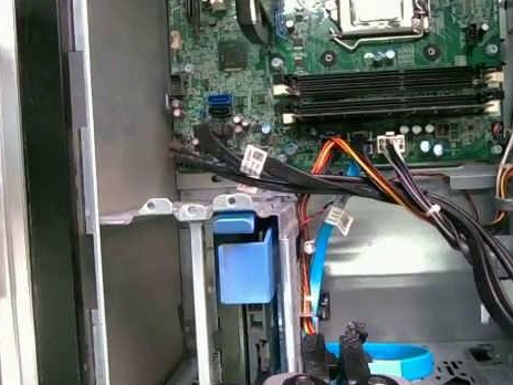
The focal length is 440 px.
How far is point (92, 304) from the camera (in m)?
0.182
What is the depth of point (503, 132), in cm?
31.2
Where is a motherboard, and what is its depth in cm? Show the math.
Pixel: (322, 25)
Opposite edges: (170, 42), (498, 31)
Apparent size = √((498 − 170)² + (42 − 31)²) = 328 px
Actual size ≈ 24.0 cm
Depth = focal length × actual size ÷ apparent size = 440 × 24.0 ÷ 328 = 32.2 cm
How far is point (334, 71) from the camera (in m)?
0.322
